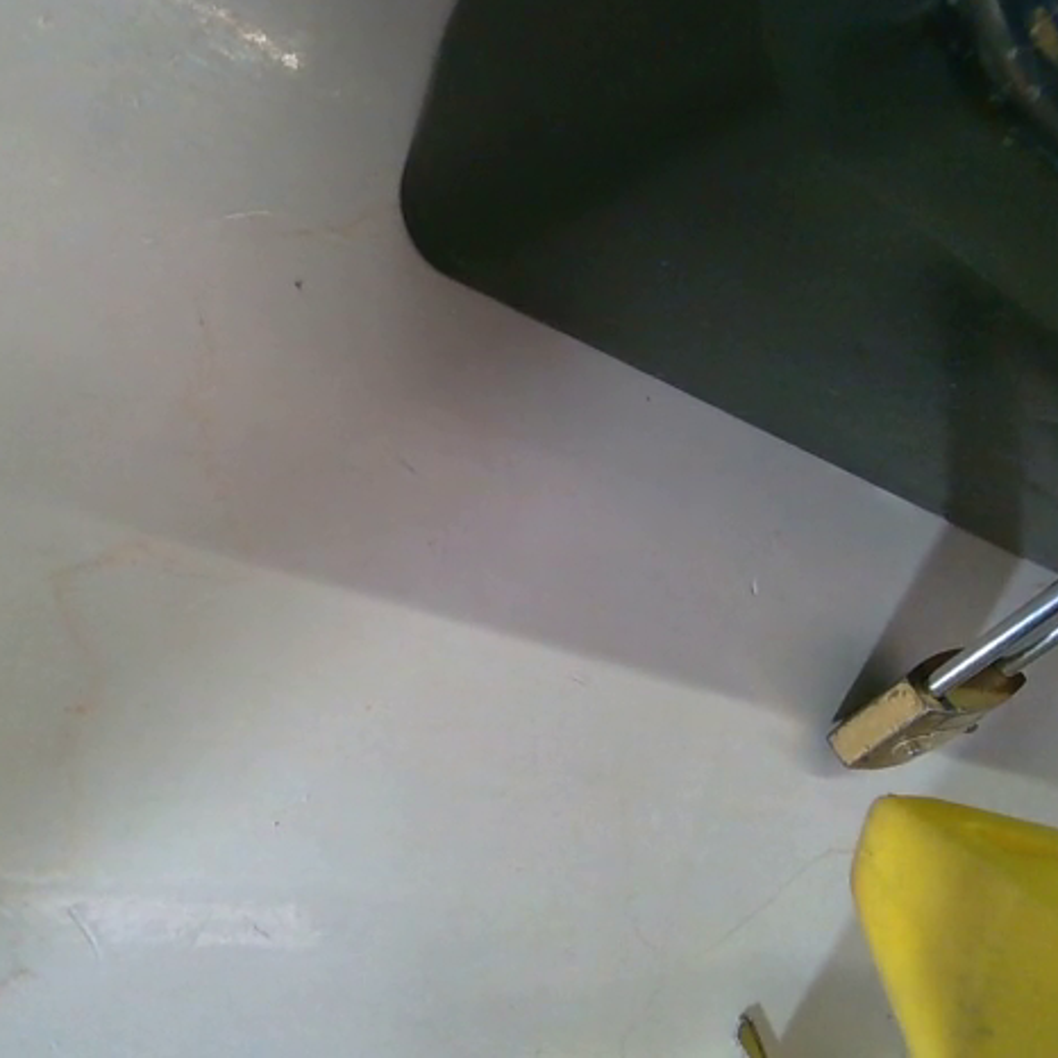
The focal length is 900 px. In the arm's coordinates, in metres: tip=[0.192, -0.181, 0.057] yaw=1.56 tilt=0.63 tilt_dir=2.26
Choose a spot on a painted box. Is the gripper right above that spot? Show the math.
Painted box: pixel (761, 241)
Where the gripper would land: (268, 733)
Error right in the picture ≈ 0.038 m
Error up in the picture ≈ 0.063 m
Picture right, in the arm's axes = (cos(yaw), sin(yaw)) = (cos(1.56), sin(1.56)) = (0.011, 1.000)
Picture up, in the arm's axes = (-sin(yaw), cos(yaw)) = (-1.000, 0.011)
Move = error right · picture right + error up · picture up = 0.038 · (0.011, 1.000) + 0.063 · (-1.000, 0.011) = (-0.063, 0.039) m
Goal = tip + move = (0.192, -0.181) + (-0.063, 0.039) = (0.129, -0.142) m
Length of the move = √((-0.063)² + 0.039²) = 0.074 m
Lined up (within 0.02 m)? 0.074 ≥ 0.02, so no
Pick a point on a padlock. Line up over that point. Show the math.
Padlock: pixel (909, 718)
Where the gripper would land: (268, 733)
Error right in the picture ≈ 0.118 m
Error up in the picture ≈ -0.010 m
Picture right, in the arm's axes = (cos(yaw), sin(yaw)) = (cos(1.56), sin(1.56)) = (0.011, 1.000)
Picture up, in the arm's axes = (-sin(yaw), cos(yaw)) = (-1.000, 0.011)
Move = error right · picture right + error up · picture up = 0.118 · (0.011, 1.000) + (-0.010) · (-1.000, 0.011) = (0.011, 0.118) m
Goal = tip + move = (0.192, -0.181) + (0.011, 0.118) = (0.203, -0.063) m
Length of the move = √(0.011² + 0.118²) = 0.119 m
Lined up to begin with (within 0.02 m)? 0.119 ≥ 0.02, so no
